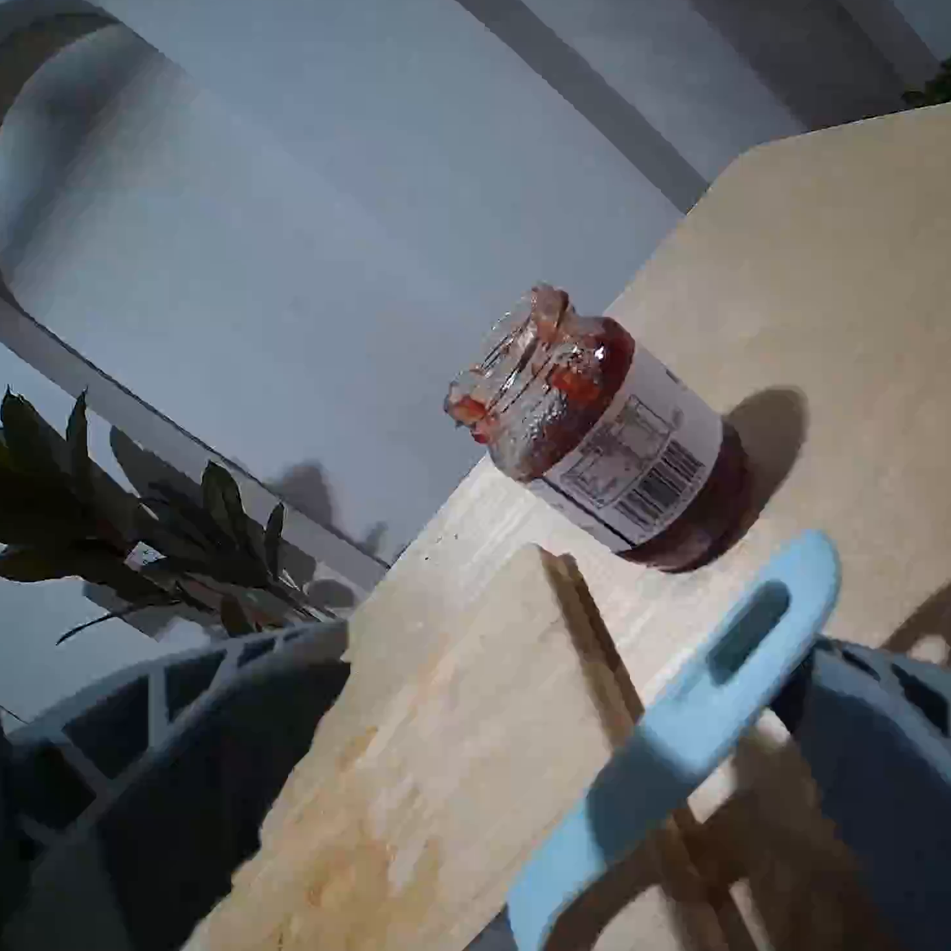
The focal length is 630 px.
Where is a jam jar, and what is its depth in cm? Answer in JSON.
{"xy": [565, 400], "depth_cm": 17.2}
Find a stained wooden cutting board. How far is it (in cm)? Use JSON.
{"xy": [473, 721], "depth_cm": 21.2}
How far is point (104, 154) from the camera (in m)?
1.437
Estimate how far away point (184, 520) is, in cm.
151.1
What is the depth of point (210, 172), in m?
1.498
